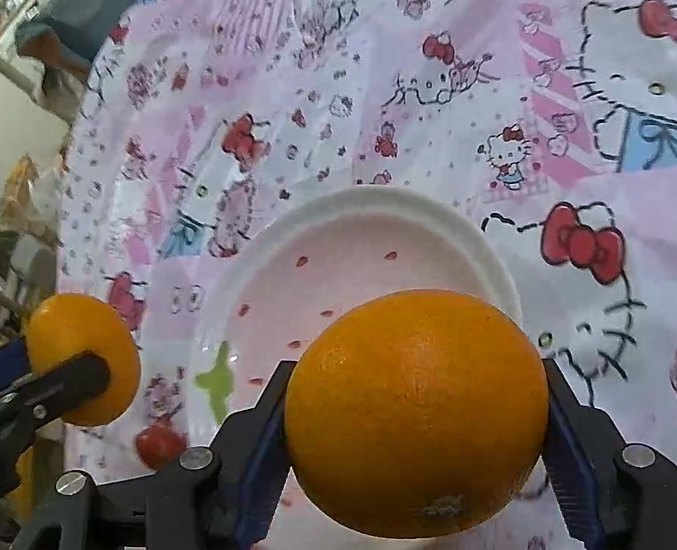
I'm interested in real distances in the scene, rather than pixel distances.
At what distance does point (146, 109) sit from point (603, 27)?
1.420 feet

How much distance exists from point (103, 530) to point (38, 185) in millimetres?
2117

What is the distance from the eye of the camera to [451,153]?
247mm

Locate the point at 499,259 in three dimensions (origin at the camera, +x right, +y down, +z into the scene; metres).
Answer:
(0.071, -0.006, 0.193)

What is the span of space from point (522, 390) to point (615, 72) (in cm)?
21.6

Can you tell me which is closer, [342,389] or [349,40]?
[342,389]

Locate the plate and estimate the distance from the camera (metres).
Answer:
[495, 270], 0.195 metres

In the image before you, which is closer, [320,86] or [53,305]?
[53,305]

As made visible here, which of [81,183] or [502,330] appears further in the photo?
[81,183]

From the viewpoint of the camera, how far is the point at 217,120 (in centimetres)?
38.6

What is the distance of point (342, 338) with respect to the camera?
9.5 cm

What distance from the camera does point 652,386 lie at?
15.0 centimetres

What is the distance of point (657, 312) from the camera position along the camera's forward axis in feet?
0.504

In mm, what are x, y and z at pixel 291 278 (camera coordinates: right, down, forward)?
(-29, 2, 279)

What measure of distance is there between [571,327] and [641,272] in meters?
0.039

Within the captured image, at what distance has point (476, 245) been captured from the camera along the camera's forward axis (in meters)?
0.205

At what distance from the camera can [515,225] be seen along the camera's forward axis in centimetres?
21.0

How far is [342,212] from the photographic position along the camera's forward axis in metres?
0.260
